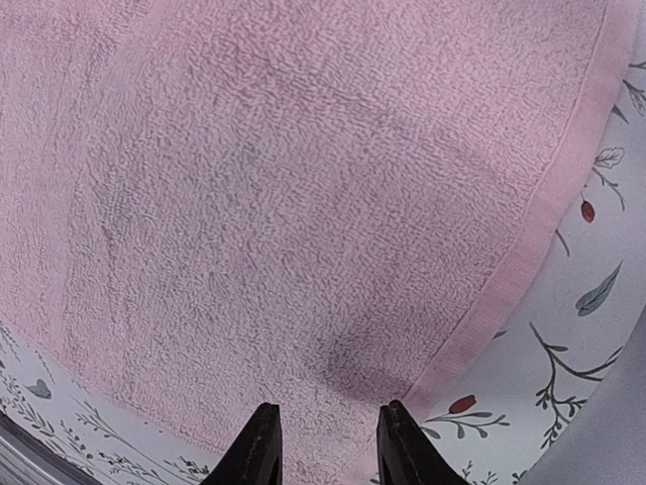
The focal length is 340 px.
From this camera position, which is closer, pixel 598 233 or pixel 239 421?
pixel 598 233

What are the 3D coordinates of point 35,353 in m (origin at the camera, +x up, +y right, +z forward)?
(-0.059, -0.150, 0.128)

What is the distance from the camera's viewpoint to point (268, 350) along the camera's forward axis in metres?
0.113

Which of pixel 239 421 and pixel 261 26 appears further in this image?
pixel 239 421

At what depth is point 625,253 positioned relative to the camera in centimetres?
9.6

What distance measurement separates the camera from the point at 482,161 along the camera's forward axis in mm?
94

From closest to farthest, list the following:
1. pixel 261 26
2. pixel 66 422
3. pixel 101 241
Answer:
pixel 261 26, pixel 101 241, pixel 66 422

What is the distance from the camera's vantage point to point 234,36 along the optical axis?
0.090 metres

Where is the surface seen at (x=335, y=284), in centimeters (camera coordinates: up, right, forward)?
(-1.4, 0.3, 10.6)

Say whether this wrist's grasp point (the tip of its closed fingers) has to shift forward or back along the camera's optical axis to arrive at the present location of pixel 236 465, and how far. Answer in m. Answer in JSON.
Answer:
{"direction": "back", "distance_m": 0.032}

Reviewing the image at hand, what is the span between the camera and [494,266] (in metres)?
0.101

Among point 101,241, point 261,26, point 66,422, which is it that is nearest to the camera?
point 261,26

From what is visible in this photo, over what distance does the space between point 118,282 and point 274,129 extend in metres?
0.080

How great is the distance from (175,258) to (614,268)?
0.160 metres

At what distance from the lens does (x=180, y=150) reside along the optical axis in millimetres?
99

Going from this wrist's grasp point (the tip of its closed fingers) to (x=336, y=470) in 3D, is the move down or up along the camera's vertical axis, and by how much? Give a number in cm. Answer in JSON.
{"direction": "down", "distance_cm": 4.7}

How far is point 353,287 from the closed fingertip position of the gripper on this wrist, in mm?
40

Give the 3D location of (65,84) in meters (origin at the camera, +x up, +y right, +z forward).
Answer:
(0.059, -0.099, 0.096)

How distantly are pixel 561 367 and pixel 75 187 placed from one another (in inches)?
7.90

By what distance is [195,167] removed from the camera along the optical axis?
10.0 centimetres

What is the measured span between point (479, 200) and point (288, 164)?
0.058 metres

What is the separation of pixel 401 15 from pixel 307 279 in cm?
8.5

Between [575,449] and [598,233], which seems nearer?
[598,233]

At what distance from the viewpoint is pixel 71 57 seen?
0.093 metres

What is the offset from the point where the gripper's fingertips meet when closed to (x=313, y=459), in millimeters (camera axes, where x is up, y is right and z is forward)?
(-40, -6, 32)

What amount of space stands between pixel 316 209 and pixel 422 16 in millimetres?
67

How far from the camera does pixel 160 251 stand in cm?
10.8
